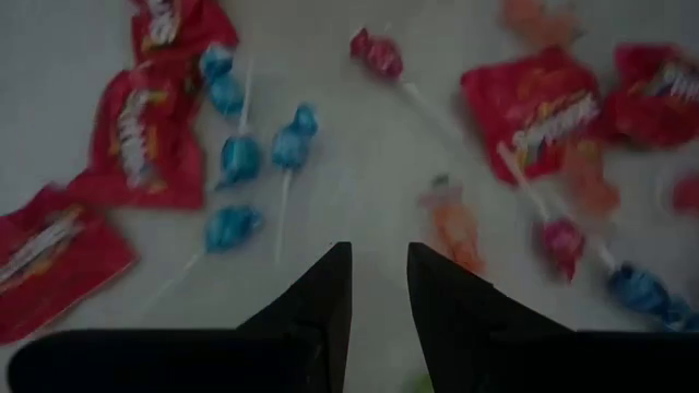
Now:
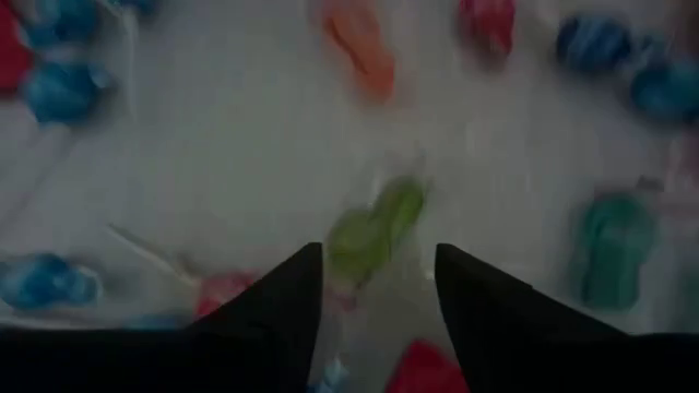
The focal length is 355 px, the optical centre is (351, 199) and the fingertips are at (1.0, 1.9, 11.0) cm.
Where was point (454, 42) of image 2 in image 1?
[529, 253]
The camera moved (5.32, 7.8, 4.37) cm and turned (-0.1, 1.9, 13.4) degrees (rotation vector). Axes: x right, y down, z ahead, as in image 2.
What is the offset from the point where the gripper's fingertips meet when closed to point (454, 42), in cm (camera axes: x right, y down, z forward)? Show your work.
In image 1: (529, 253)
Lens distortion: small
Without the rotation = (529, 253) rotated by (0.1, -1.9, -13.4) degrees = (522, 211)
Shift in y = 211 - 42 = 169 px
Pixels from centre = 211 - 199 = 12 px
Depth = (focal length * move down - pixels from centre * move ahead) / shift = (355 * 7.8 - 12 * 4.37) / 169 = (2769 - 52.44) / 169 = 2716.56 / 169 = 16.1 cm
Right of the camera = (x - centre x) * depth / focal length = (454 - 351) * 16.1 / 355 = 4.7 cm
Down from the camera = (y - centre y) * depth / focal length = (42 - 199) * 16.1 / 355 = -7.1 cm
From the fingertips = (right, down, depth) - fingertips = (4.7, -7.1, 16.1) - (1.0, 1.9, 11.0) = (3.7, -9.0, 5.1) cm
Between the fingers? no
